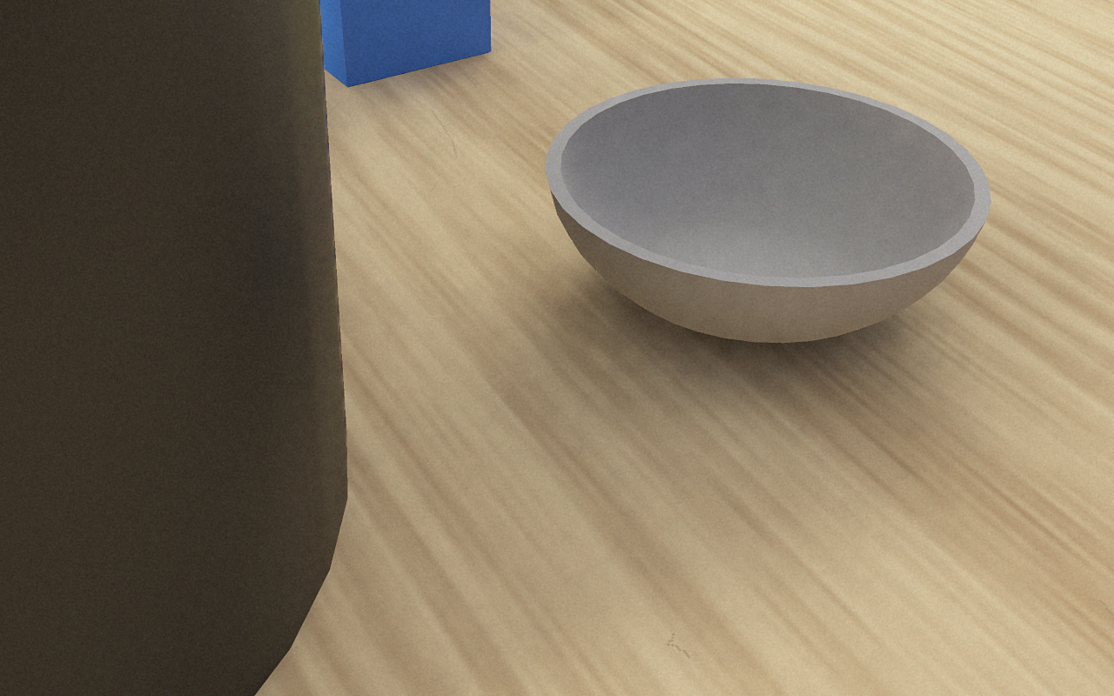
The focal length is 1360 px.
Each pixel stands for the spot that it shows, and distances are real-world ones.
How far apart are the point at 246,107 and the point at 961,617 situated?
13.0cm

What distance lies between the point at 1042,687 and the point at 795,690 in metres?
0.036

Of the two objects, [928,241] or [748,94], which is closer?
[928,241]

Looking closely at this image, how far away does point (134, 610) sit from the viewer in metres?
0.160

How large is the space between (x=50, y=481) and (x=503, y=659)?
0.262ft

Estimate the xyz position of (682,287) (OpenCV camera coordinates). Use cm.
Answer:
(2.2, -1.1, 23.9)

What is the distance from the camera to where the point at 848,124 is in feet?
0.976

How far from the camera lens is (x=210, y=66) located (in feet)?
0.472

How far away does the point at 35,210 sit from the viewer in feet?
0.416

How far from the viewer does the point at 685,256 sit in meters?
0.285

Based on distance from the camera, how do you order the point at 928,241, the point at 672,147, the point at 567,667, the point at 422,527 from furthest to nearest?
the point at 672,147 > the point at 928,241 > the point at 422,527 > the point at 567,667

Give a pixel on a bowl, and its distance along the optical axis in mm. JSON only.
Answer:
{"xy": [765, 204], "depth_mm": 301}

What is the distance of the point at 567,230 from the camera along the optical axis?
10.16 inches

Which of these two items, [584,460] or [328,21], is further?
[328,21]

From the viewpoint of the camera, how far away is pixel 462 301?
0.909 feet

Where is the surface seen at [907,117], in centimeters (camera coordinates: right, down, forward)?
(7.4, -4.9, 28.8)

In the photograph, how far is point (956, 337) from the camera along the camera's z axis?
0.882 ft

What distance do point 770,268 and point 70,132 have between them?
0.586 feet
